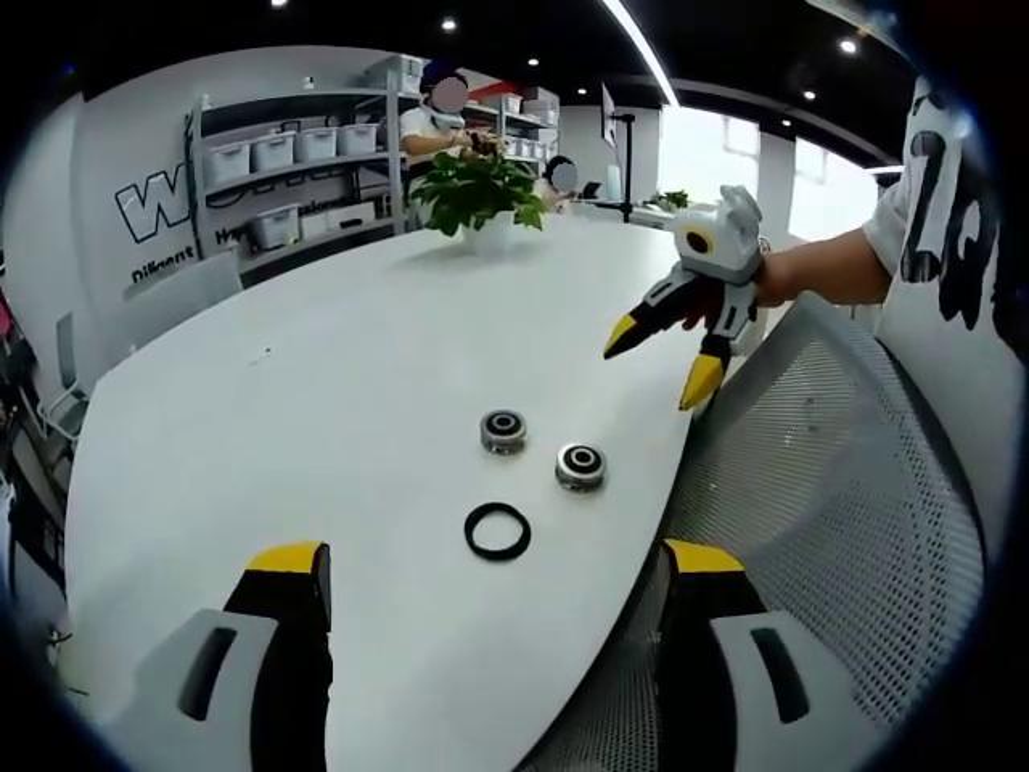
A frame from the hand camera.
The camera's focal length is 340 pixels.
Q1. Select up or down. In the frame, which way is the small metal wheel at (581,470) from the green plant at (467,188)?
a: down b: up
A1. a

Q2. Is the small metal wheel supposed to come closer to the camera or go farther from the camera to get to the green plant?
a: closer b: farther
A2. b

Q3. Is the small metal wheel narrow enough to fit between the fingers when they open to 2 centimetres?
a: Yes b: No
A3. b

